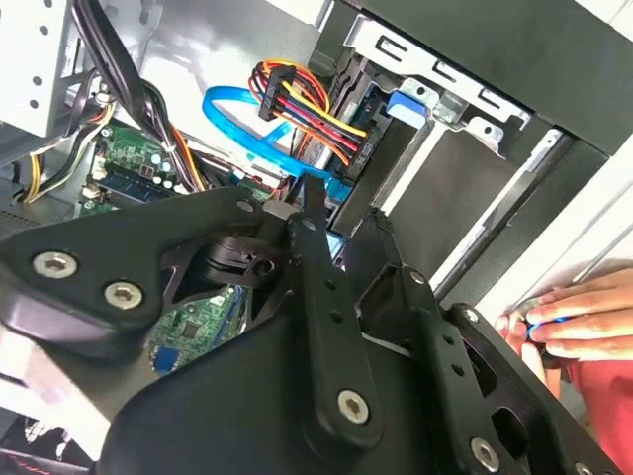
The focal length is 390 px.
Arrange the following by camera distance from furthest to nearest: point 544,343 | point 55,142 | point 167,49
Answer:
point 544,343 → point 167,49 → point 55,142

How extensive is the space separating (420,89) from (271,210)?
9.1cm

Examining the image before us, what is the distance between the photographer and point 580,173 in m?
0.168

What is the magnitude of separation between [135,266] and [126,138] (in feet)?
0.944

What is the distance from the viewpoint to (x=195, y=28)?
292mm

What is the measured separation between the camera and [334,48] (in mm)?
147

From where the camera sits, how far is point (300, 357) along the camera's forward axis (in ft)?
0.240

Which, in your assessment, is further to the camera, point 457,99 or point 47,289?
point 457,99

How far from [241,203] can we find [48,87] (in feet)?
0.366

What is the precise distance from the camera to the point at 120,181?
0.318 metres

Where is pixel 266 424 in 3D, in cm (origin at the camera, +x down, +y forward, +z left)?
(3.0, 6.1, 0.8)

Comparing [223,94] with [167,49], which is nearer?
[223,94]

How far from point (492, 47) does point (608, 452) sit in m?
0.714

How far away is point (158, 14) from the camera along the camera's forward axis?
0.776ft

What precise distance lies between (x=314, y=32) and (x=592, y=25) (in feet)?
0.661

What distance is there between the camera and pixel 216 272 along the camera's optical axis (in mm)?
102

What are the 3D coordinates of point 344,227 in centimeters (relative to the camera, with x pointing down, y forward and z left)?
(-0.4, 20.4, -1.6)

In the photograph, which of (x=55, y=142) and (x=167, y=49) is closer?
(x=55, y=142)

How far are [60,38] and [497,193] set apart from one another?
0.673 ft

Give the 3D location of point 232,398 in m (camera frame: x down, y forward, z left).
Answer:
(0.026, 0.063, 0.013)

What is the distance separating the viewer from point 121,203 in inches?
13.38

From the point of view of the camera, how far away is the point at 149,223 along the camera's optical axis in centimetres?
8.5

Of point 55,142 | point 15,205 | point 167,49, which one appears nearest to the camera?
point 55,142
